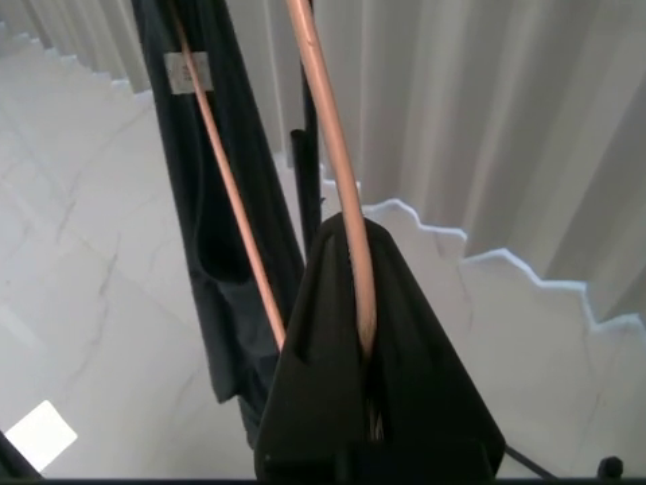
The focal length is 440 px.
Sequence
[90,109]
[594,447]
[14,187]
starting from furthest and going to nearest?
1. [90,109]
2. [14,187]
3. [594,447]

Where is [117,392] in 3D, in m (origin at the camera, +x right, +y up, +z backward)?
(-0.574, -0.419, -1.191)

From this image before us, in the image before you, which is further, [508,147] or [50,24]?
[50,24]

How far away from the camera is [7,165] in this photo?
1.863 m

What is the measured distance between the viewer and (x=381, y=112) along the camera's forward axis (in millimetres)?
1393

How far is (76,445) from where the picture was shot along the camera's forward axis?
1097mm

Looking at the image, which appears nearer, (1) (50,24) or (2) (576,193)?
(2) (576,193)

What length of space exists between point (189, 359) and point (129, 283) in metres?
0.373

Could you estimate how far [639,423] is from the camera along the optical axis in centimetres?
109.7

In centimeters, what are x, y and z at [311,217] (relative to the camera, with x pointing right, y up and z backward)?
(-2.2, 4.6, -80.5)

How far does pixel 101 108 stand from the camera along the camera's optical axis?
2127mm

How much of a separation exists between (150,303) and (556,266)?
4.178 ft

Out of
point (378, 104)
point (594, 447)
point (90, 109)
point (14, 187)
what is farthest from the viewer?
point (90, 109)

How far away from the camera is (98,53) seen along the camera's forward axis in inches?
88.08

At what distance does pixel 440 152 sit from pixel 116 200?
4.079ft

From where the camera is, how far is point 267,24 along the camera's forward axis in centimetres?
144.8

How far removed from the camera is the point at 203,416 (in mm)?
1145

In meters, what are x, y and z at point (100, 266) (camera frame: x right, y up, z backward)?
(-0.776, -0.081, -1.485)

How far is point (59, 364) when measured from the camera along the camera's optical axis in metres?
1.246

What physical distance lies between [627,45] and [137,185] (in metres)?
1.640

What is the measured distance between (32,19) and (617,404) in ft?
10.668

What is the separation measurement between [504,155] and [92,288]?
1349 millimetres

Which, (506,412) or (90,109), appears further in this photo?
(90,109)
